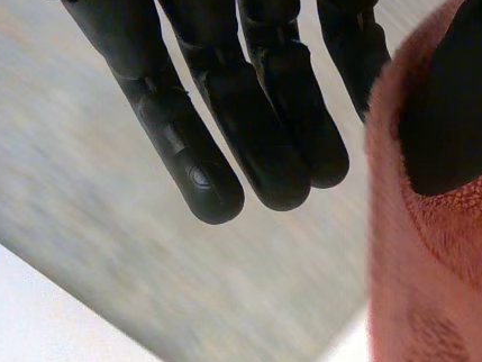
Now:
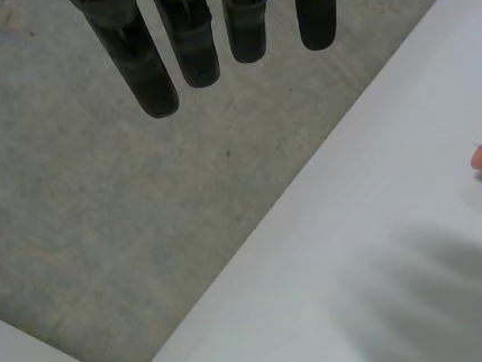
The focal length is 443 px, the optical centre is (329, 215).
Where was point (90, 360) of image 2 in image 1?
out of view
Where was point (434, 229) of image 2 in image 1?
out of view
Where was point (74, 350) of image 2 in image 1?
out of view
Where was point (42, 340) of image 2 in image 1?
out of view
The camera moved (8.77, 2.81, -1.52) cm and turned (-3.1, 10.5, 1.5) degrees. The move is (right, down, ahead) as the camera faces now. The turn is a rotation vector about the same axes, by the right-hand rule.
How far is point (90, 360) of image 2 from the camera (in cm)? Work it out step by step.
Same point in image 1: out of view, so can't triangulate
Depth ≈ 62.7 cm
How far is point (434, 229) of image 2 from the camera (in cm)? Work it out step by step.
Same point in image 1: out of view, so can't triangulate
Depth ≈ 29.2 cm
